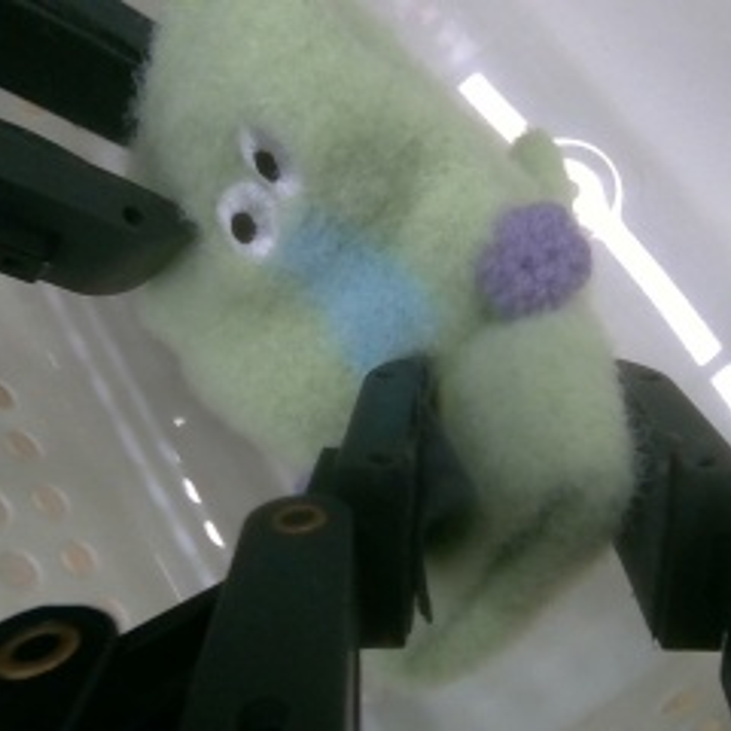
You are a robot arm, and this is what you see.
Input: From this photo, how wide is the purple knob?
Output: 0.7 inches
Input: please estimate depth for the purple knob
Output: 3.7 inches
